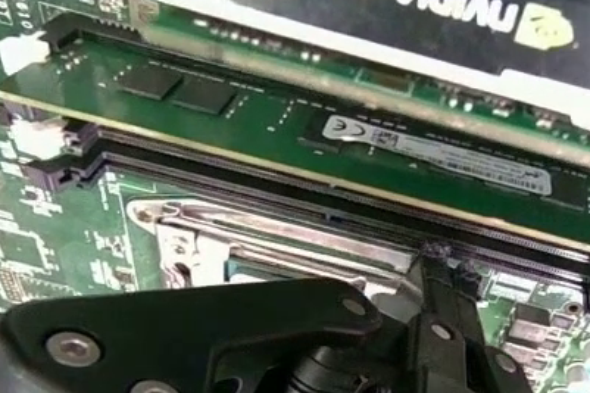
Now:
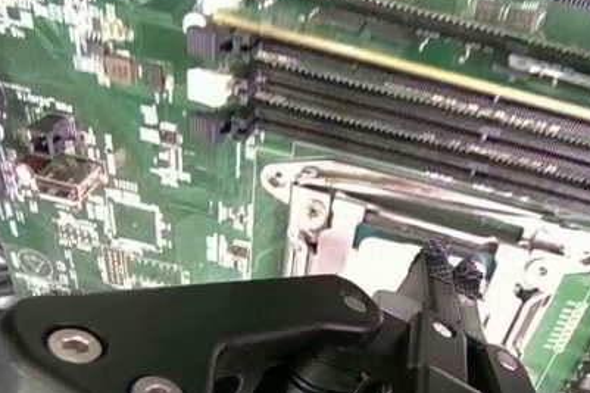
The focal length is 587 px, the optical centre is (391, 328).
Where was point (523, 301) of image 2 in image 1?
hidden
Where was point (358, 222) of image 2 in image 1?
[225, 259]
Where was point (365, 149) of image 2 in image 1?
[217, 192]
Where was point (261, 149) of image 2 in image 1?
[122, 185]
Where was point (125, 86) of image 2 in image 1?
out of view
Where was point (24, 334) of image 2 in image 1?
on the gripper
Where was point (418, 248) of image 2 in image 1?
hidden
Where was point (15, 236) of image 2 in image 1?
out of view
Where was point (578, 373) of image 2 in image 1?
out of view
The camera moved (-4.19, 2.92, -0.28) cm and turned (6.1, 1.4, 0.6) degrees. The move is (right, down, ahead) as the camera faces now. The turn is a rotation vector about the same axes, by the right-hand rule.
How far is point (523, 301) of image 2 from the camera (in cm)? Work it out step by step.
Match in image 1: hidden, so can't triangulate
Depth ≈ 18.2 cm
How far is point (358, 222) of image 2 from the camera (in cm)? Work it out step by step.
Match in image 1: (225, 259)
Lens distortion: small
Corrected for the turn = (225, 259) rotated by (-6.1, -1.4, -0.6) degrees = (210, 323)
Parallax in x = 210 − 358 = -148 px
Pixels from centre = 210 − 391 = -181 px
Depth = (focal length × move right − pixels from centre × move ahead) / parallax = (587 × (-4.19) − (-181) × (-0.28)) / (-148) = (-2459.53 − 50.68) / (-148) = -2510.21 / (-148) = 17.0 cm
